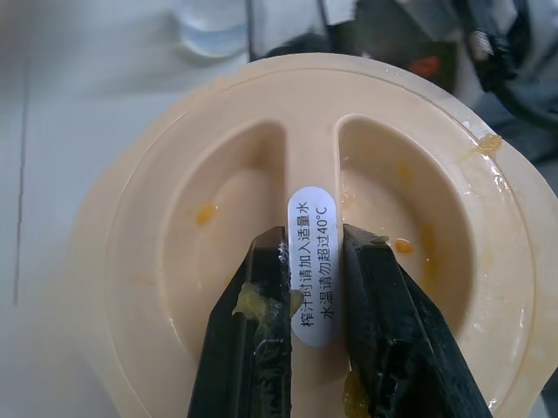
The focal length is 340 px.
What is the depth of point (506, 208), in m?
0.099
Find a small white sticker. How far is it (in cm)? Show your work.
Location: (316, 322)
Edge pixels: (312, 186), (317, 345)
Apparent span = sqrt((317 - 312)^2 + (345 - 186)^2) = 159 px
Physical span: about 4.2 cm
Depth = focal length * physical span / apparent span = 340 * 4.2 / 159 = 9.0 cm
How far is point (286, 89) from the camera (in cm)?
11.3
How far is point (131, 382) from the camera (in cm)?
8.8
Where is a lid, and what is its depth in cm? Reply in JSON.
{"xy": [413, 169], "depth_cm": 10.8}
